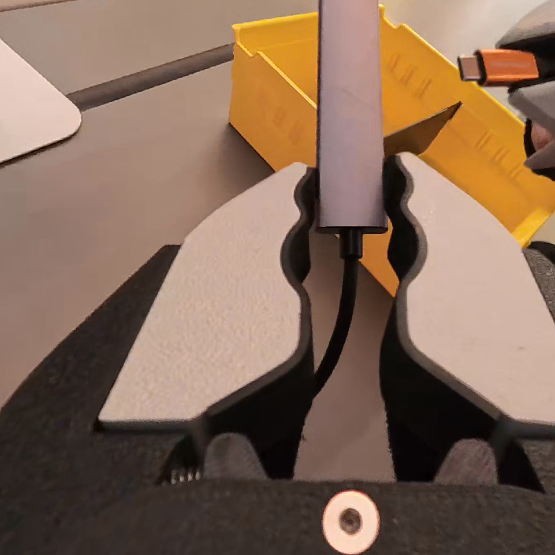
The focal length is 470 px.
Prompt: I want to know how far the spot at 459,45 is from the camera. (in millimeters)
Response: 758 mm

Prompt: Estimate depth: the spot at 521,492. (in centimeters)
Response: 5.3 cm

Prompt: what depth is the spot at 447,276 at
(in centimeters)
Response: 8.4 cm

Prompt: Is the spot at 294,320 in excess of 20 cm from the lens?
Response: no

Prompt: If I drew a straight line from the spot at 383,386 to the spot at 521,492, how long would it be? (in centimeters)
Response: 3.1 cm

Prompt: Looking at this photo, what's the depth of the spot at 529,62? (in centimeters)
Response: 12.8 cm

